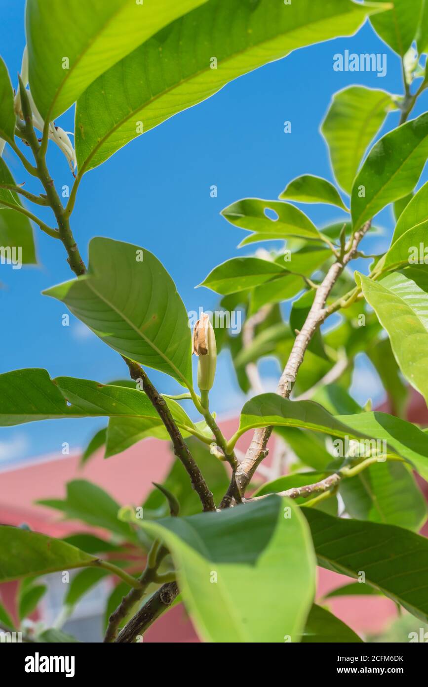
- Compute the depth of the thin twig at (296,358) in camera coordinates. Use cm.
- 43.8 cm or so.
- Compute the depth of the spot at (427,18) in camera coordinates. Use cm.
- 54.7 cm or so.
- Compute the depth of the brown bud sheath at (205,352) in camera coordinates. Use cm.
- 38.3 cm or so.
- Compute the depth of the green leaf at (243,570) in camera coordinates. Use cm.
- 26.4 cm or so.
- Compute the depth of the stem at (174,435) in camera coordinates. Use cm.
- 35.6 cm or so.
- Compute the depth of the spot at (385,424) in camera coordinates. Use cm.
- 36.7 cm or so.
